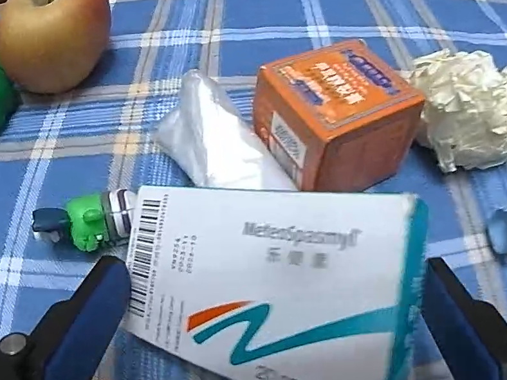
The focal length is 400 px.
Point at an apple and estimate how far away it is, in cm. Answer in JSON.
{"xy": [53, 34], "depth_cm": 16.6}
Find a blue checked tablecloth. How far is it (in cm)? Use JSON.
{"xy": [410, 18], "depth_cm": 25.1}
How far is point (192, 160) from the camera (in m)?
0.147
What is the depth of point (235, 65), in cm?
21.3
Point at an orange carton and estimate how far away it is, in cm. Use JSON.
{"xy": [339, 114], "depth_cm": 12.7}
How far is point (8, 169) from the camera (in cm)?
16.5
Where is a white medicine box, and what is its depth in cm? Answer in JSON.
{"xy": [275, 294], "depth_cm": 9.2}
